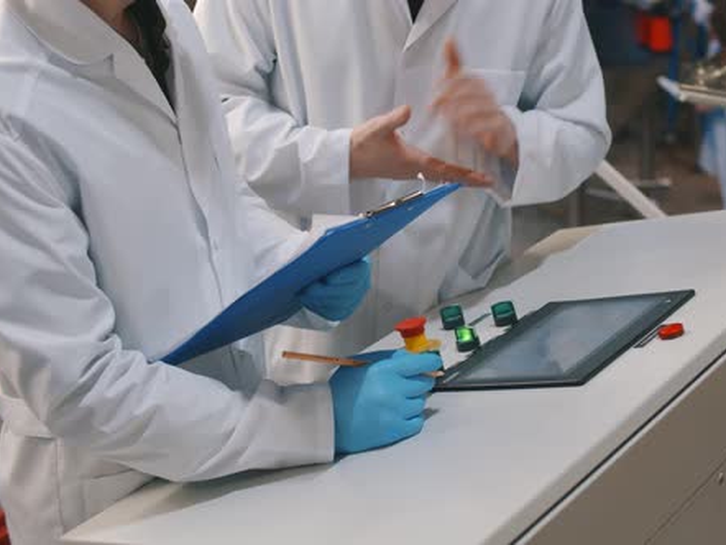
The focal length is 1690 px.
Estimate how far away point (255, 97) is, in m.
1.961
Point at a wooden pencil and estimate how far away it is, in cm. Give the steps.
Location: (339, 361)
Endpoints: (281, 353), (442, 375)
Size in the image = √((442 − 281)² + (375 − 353)²) = 162 px
True size ≈ 15.0 cm
Distance = focal length × true size ÷ size in the image = 1690 × 15.0 ÷ 162 = 156.5 cm
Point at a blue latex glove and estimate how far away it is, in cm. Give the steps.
Location: (380, 399)
Endpoints: (335, 440), (436, 355)
Size in the image = √((436 − 335)² + (440 − 355)²) = 132 px
True size ≈ 11.8 cm
Distance = focal length × true size ÷ size in the image = 1690 × 11.8 ÷ 132 = 151.1 cm
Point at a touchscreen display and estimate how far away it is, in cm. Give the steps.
Location: (564, 338)
Endpoints: (459, 381), (667, 296)
Size in the image = √((667 − 459)² + (381 − 296)²) = 225 px
True size ≈ 22.7 cm
Distance = focal length × true size ÷ size in the image = 1690 × 22.7 ÷ 225 = 170.5 cm
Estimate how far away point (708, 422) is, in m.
1.646
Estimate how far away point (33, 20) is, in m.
1.448
